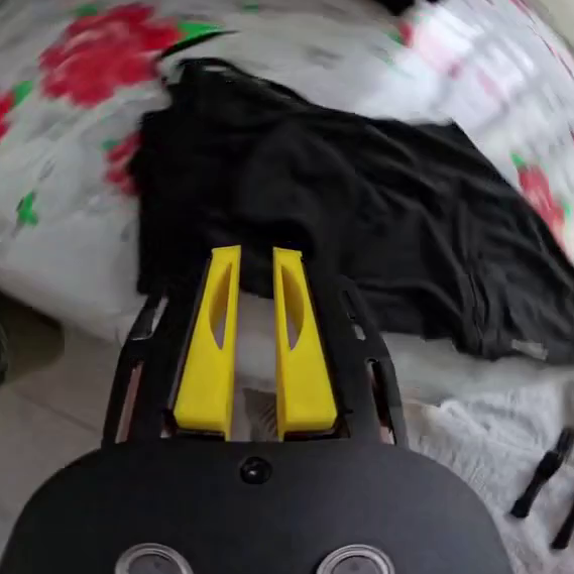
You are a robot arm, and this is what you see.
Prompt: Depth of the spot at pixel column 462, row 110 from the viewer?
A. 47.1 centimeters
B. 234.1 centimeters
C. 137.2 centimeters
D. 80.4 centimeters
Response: A.

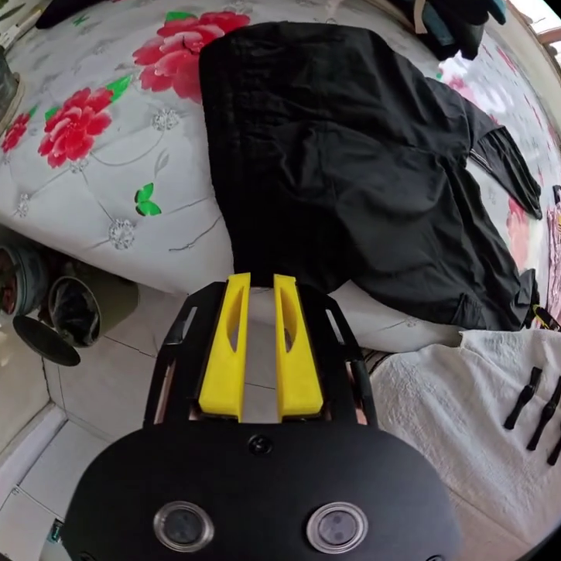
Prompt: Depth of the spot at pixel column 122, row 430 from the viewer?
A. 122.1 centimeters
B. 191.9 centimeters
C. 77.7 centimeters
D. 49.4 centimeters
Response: A.

